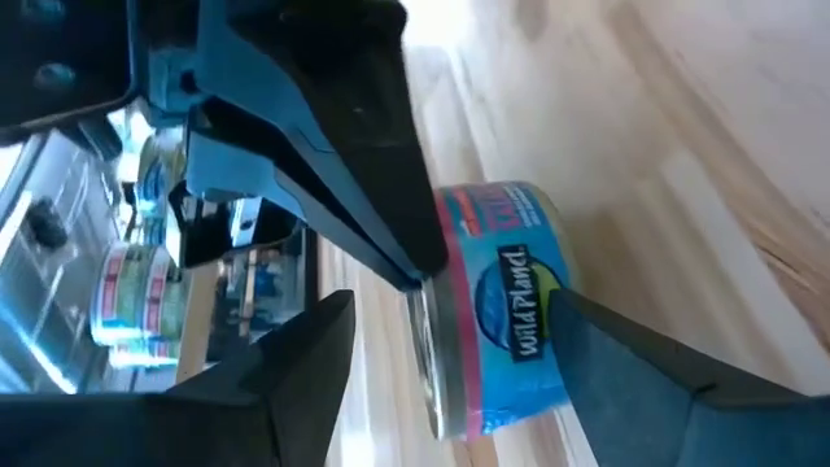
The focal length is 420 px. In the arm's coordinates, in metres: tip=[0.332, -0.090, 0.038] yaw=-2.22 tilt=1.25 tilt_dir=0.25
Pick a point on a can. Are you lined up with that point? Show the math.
Can: at (488, 369)
Spot straight below the gripper: (456, 310)
Error right in the picture ~ 0.005 m
Error up in the picture ~ -0.015 m
Picture right, in the arm's axes = (cos(yaw), sin(yaw)) = (cos(-2.22), sin(-2.22)) = (-0.605, -0.797)
Picture up, in the arm's axes = (-sin(yaw), cos(yaw)) = (0.797, -0.605)
Move = error right * picture right + error up * picture up = 0.005 * (-0.605, -0.797) + (-0.015) * (0.797, -0.605) = (-0.015, 0.005) m
Target = tip + move = (0.332, -0.090) + (-0.015, 0.005) = (0.317, -0.085) m
Length of the move = sqrt((-0.015)**2 + 0.005**2) = 0.016 m
Lined up (within 0.02 m)? 0.016 < 0.02, so yes
